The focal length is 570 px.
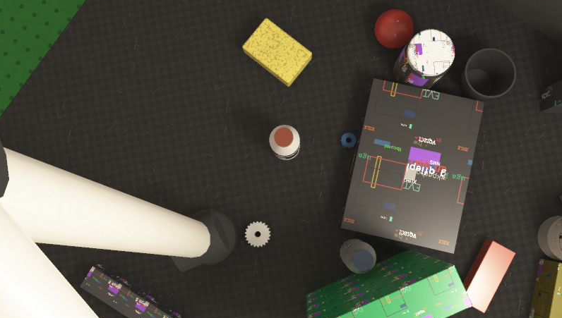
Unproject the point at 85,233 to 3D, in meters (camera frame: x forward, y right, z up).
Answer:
(0.431, -0.148, -0.056)

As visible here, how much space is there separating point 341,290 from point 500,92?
423 mm

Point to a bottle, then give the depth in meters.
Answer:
(284, 142), 0.888 meters

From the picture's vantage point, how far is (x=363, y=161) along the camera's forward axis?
3.121ft

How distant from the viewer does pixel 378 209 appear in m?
0.943

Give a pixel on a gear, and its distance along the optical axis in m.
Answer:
(349, 136), 0.999 m

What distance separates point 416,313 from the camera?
68.9cm

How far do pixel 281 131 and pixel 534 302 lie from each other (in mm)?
522

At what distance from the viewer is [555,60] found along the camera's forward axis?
100.9cm

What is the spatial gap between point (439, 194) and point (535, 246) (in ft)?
0.670

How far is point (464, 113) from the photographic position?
37.48 inches

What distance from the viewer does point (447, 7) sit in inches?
40.37

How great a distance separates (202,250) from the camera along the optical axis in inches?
32.33

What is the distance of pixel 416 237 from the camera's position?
3.072 ft

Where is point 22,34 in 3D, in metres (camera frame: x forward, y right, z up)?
(1.969, -0.892, 0.431)

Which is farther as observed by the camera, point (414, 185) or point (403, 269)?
point (414, 185)

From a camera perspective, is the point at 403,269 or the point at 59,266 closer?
the point at 403,269

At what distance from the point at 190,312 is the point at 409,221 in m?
0.408
